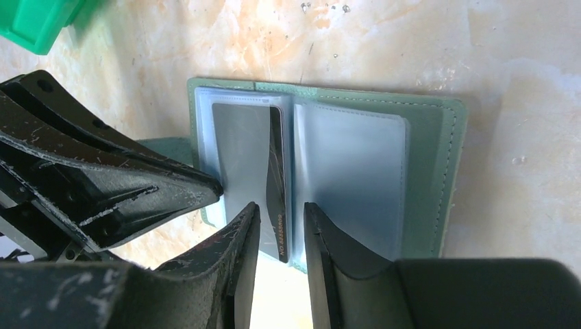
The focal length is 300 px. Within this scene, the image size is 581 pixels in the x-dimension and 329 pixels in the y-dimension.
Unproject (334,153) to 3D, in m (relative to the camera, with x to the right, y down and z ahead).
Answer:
(0.020, -0.006, 0.137)

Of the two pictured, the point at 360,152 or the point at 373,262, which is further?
the point at 360,152

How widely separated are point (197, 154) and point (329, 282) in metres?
0.150

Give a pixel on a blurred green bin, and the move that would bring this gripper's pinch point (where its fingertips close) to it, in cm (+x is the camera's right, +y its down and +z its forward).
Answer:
(34,20), offset (-20.4, -13.9, 8.9)

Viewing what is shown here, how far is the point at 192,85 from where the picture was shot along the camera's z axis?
0.631ft

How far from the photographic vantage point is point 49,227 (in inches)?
6.62

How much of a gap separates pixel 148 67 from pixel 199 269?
0.200m

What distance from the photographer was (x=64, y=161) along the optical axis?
5.83 inches

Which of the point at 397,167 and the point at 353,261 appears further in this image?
the point at 397,167

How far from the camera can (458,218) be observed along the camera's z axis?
114 mm

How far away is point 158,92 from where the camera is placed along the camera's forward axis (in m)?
0.222

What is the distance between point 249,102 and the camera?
15.9cm

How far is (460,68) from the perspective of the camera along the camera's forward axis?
101 mm

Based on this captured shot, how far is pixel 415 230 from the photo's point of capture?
0.408ft

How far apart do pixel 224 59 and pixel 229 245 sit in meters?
0.119

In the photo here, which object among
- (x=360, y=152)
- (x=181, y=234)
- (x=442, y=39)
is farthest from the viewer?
(x=181, y=234)

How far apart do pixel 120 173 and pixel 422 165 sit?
0.151 metres

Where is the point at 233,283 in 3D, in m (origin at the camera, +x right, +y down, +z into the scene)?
(-0.016, 0.033, 0.082)
